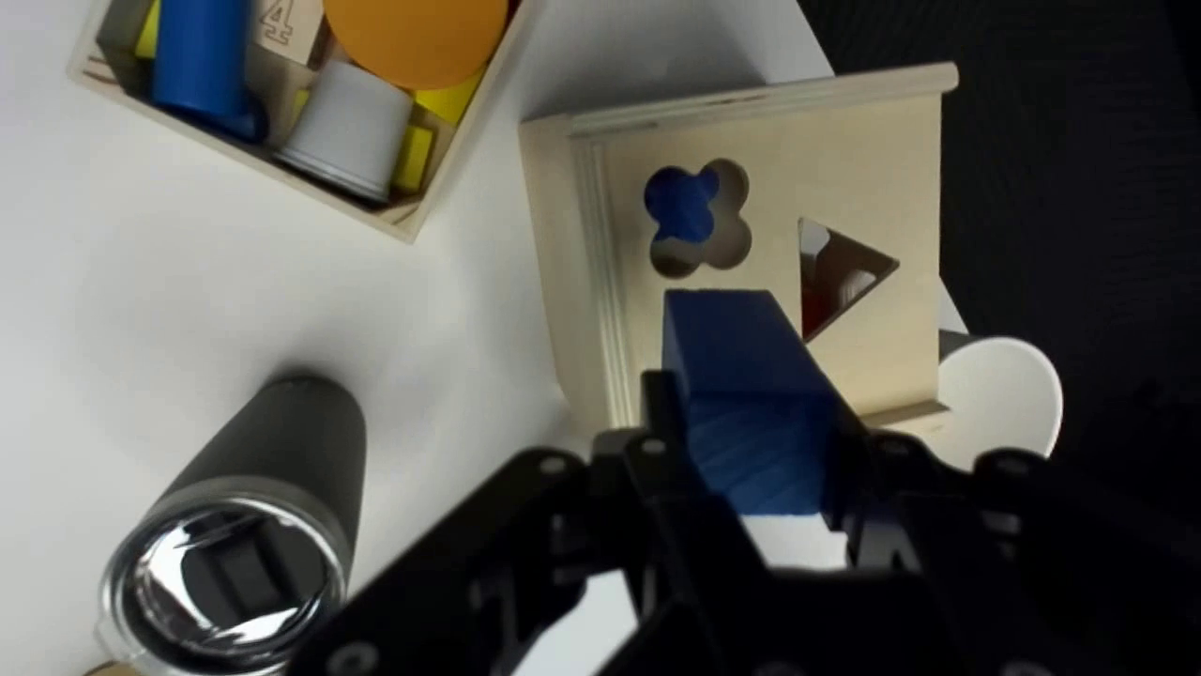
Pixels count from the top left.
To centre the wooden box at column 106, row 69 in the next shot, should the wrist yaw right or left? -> left
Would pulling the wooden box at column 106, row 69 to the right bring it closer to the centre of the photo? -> yes
